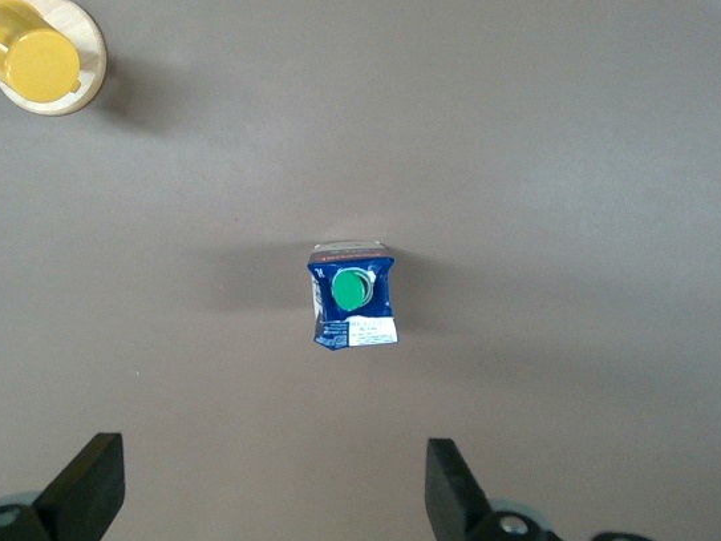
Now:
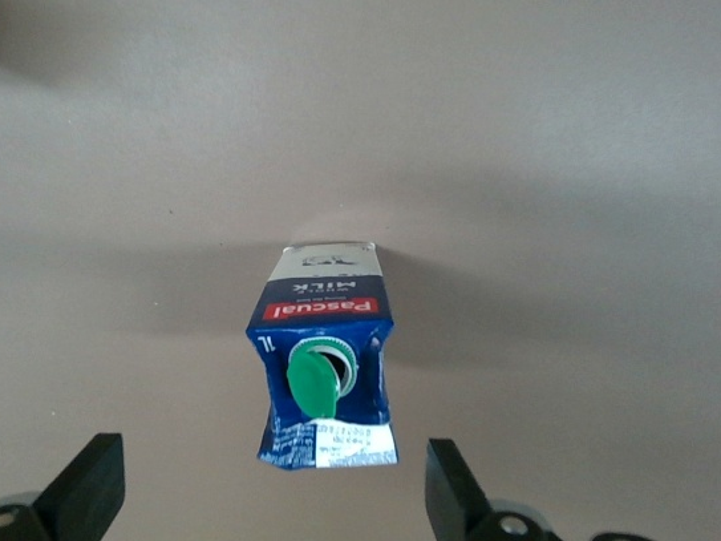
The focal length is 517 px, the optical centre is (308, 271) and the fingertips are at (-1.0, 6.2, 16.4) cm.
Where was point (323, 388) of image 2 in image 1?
[355, 291]
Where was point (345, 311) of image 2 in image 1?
[365, 257]
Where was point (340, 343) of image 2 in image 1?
[363, 271]
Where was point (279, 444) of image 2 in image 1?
[327, 331]
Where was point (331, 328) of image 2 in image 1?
[357, 264]
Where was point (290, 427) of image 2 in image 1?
[333, 322]
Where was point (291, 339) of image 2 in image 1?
[334, 270]
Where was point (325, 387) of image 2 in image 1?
[356, 290]
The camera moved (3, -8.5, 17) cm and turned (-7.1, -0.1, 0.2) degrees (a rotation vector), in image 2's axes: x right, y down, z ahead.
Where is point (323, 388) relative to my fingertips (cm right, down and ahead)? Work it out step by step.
In image 1: (355, 291)
Lens distortion: small
Corrected for the turn = (355, 291) rotated by (7.1, 0.1, -0.2) degrees = (356, 227)
Disparity in y = 227 − 388 = -161 px
Pixels from centre = 227 − 271 = -44 px
Depth = (focal length × move down − pixels from centre × move ahead) ÷ disparity = (517 × (-8.5) − (-44) × 17) ÷ (-161) = (-4394.5 − (-748)) ÷ (-161) = -3646.5 ÷ (-161) = 22.6 cm
Right of the camera = (x − centre x) × depth ÷ focal length = (323 − 308) × 22.6 ÷ 517 = 0.7 cm
Down from the camera = (y − centre y) × depth ÷ focal length = (388 − 271) × 22.6 ÷ 517 = 5.1 cm
From the fingertips = (right, down, depth) − fingertips = (0.7, 5.1, 22.6) − (-1.0, 6.2, 16.4) = (1.7, -1.1, 6.2) cm
Between the fingers? no
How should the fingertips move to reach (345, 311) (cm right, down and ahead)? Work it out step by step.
In image 1: (365, 257)
Lens distortion: small
Corrected for the turn = (365, 257) rotated by (7.1, 0.1, -0.2) degrees = (366, 192)
Disparity in y = 192 − 311 = -119 px
Pixels from centre = 192 − 271 = -79 px
Depth = (focal length × move down − pixels from centre × move ahead) ÷ disparity = (517 × (-8.5) − (-79) × 17) ÷ (-119) = (-4394.5 − (-1343)) ÷ (-119) = -3051.5 ÷ (-119) = 25.6 cm
Right of the camera = (x − centre x) × depth ÷ focal length = (345 − 308) × 25.6 ÷ 517 = 1.8 cm
Down from the camera = (y − centre y) × depth ÷ focal length = (311 − 271) × 25.6 ÷ 517 = 2.0 cm
From the fingertips = (right, down, depth) − fingertips = (1.8, 2.0, 25.6) − (-1.0, 6.2, 16.4) = (2.8, -4.2, 9.2) cm
Between the fingers? no
